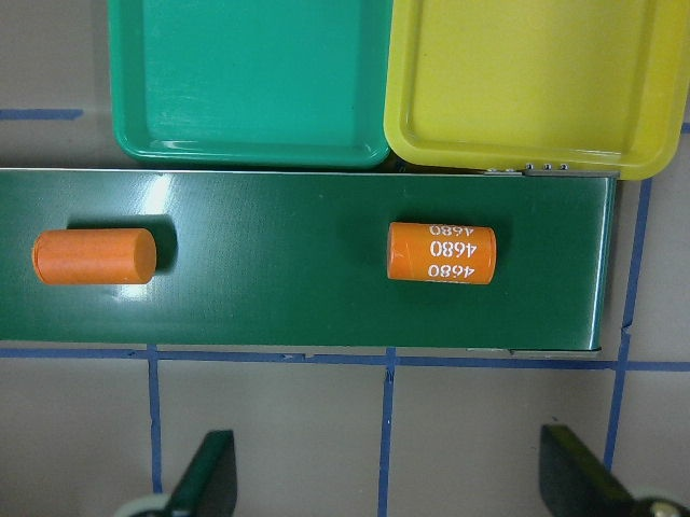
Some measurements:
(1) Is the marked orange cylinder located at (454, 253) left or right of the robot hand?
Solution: Right.
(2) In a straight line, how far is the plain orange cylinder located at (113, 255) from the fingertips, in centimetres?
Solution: 31 centimetres.
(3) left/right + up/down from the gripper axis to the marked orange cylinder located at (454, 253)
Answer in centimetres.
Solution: Right 7 centimetres, up 4 centimetres.
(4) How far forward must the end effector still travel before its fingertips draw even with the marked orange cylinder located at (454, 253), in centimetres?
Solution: 24 centimetres.
